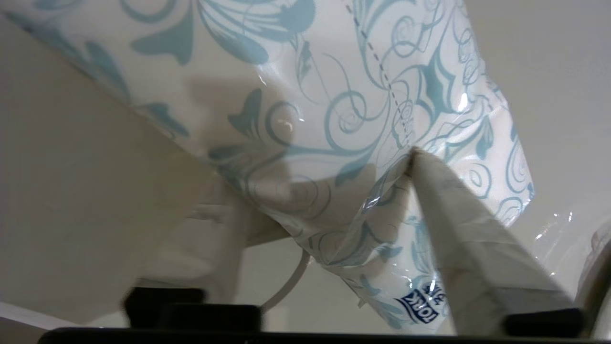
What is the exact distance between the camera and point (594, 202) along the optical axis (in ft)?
0.727

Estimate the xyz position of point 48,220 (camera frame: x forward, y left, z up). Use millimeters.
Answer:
(273, 232, -40)

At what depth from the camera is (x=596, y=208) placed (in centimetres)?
22.5

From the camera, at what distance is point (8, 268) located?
28.2cm

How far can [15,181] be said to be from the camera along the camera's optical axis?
10.40 inches

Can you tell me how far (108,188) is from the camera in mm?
266

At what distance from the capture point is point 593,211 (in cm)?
22.5

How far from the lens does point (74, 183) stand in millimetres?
262

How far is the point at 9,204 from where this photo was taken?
0.272 m

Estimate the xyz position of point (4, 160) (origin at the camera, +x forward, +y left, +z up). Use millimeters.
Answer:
(266, 263, 14)

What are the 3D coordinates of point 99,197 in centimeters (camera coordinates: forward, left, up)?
(27.1, 18.4, -1.9)

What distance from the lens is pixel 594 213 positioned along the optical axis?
8.94 inches
